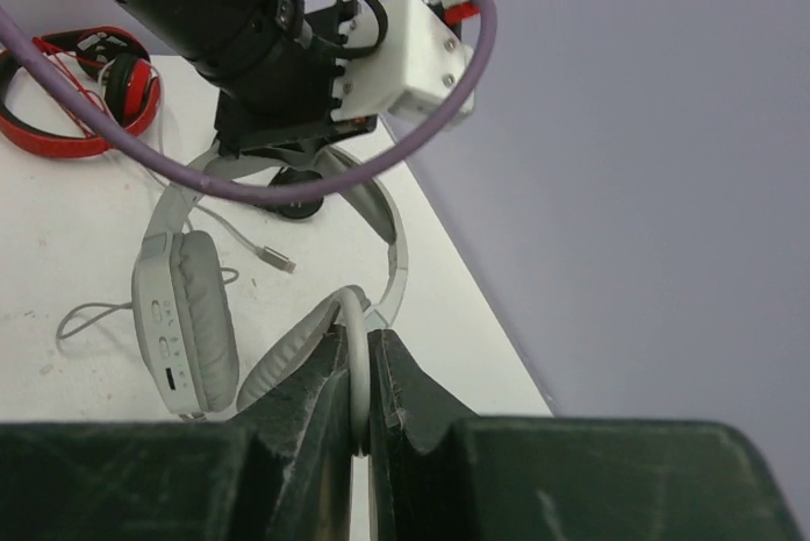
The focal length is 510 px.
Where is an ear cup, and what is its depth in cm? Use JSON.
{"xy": [198, 279], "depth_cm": 30.8}
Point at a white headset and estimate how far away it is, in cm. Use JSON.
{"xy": [184, 328], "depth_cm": 28.8}
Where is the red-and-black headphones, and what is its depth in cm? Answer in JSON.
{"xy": [108, 51], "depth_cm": 62.7}
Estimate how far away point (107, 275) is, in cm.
55.5
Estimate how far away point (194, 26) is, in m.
0.22
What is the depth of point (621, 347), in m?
0.65
